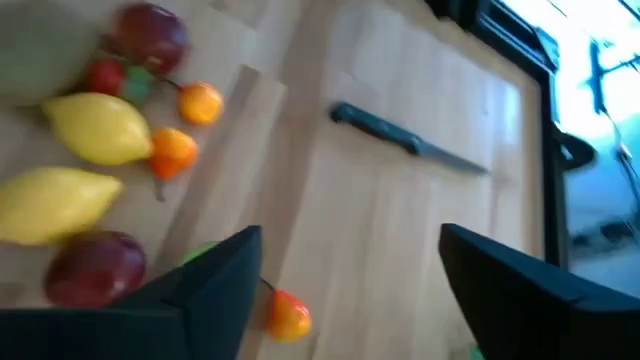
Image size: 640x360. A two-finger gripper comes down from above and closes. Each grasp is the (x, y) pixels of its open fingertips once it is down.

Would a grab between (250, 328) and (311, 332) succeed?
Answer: Yes

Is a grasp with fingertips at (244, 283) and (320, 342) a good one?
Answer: Yes

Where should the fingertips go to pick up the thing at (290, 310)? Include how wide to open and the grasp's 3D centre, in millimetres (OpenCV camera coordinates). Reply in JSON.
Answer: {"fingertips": [[252, 313], [313, 316]], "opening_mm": 48, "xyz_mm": [-31, 99, 238]}

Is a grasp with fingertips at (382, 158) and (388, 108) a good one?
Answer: Yes

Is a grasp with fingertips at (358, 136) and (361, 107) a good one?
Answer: Yes

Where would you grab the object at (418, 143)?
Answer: [[384, 149], [388, 117]]

